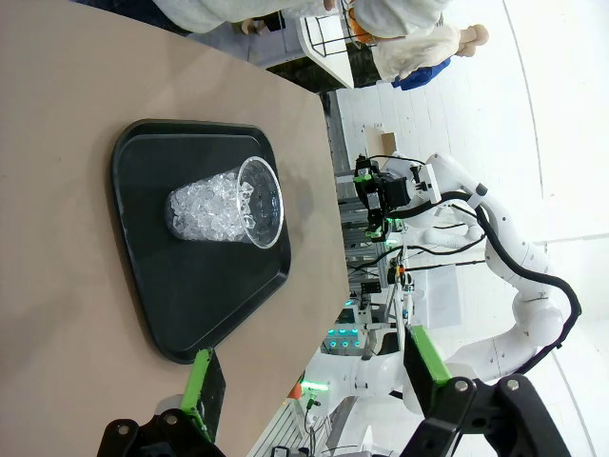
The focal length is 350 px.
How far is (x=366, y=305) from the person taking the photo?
291.6 centimetres

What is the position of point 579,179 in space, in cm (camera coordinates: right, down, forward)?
(307.6, -61.7, 299.0)

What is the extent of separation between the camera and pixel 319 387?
0.86 metres

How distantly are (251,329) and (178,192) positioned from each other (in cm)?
24.8

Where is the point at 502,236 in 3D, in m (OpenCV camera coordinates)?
(0.424, 0.005, 0.668)

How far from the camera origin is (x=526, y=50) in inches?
113.67

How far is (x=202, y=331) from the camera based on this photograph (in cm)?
39.6

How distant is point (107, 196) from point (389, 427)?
312.5 centimetres

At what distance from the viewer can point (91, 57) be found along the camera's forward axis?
0.26 m

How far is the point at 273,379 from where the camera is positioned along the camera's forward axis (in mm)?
551

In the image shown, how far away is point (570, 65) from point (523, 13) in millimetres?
782

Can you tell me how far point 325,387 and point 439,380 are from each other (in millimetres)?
838

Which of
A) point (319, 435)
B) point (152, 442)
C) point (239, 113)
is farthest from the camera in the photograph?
point (319, 435)

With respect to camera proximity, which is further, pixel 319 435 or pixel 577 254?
pixel 577 254

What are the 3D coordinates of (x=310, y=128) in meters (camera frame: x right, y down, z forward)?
(0.007, -0.258, 0.814)

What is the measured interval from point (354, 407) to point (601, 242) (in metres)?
3.38

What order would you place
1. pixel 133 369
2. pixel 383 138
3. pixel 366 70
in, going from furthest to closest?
pixel 383 138, pixel 366 70, pixel 133 369

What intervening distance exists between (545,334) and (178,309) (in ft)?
2.37

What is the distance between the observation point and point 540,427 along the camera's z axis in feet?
0.23

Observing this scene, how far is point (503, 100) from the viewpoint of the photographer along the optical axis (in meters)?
3.20

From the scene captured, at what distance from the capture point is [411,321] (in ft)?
7.98

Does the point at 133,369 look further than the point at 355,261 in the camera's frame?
No

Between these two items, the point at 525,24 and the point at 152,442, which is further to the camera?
the point at 525,24
